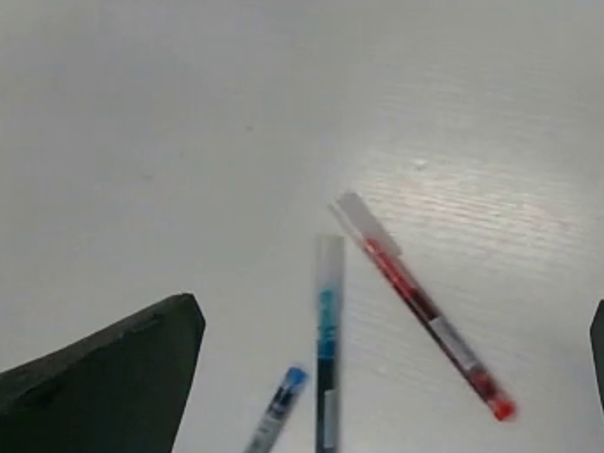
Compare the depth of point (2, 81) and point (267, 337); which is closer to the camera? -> Point (267, 337).
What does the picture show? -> It shows three pens, one red and two in shades of blue, on a light surface between dark gripper fingers.
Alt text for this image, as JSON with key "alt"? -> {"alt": "A red pen and two blue-toned pens on a pale surface, with dark gripper fingers at the edges"}
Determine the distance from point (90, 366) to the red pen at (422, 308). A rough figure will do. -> About 247 mm.
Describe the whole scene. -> Three pens lie on a plain, pale surface: a red one, a teal-blue one and a blue one that is partly cut off at the bottom edge. Dark gripper fingers show at the left and right edges. The image is slightly blurry, and light reflects off the surface on the right.
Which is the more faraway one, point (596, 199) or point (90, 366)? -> Point (596, 199).
